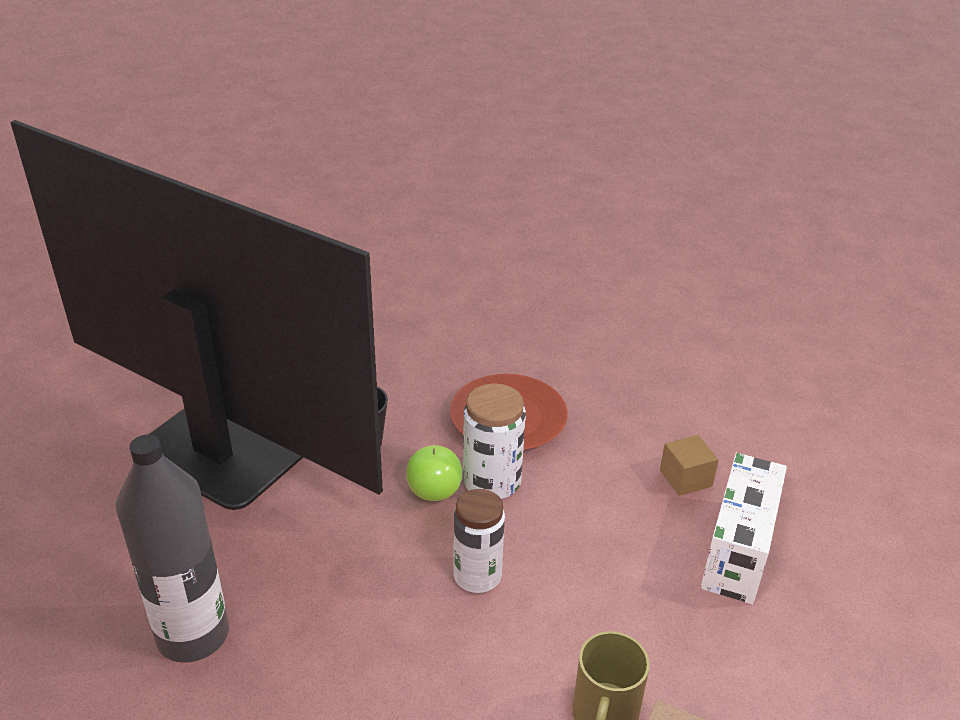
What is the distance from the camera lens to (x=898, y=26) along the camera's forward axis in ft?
9.834

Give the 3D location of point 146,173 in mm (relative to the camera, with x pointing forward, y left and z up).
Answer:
(1199, 407, 227)

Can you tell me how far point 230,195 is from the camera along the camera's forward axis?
2072 mm

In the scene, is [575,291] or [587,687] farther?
[575,291]

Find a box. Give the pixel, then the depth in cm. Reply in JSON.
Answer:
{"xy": [744, 528], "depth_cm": 122.3}

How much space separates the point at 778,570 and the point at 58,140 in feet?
3.582

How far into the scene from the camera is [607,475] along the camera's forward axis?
4.699 feet

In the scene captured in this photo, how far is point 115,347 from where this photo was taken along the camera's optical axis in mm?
1465

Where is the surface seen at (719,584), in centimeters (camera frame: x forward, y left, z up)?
(125.3, -30.5, -28.6)

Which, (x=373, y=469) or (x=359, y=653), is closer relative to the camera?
(x=359, y=653)

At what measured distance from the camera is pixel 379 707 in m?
1.126

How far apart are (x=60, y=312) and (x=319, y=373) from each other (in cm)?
74.7

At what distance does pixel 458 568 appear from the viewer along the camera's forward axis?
1241 mm

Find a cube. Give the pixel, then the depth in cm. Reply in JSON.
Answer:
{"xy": [688, 465], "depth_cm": 137.2}

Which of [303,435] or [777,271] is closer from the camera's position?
[303,435]

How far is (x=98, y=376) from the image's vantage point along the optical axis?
5.210 ft

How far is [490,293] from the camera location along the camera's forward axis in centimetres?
180.1

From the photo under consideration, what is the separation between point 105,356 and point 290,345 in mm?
435

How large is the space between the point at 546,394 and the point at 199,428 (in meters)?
0.530
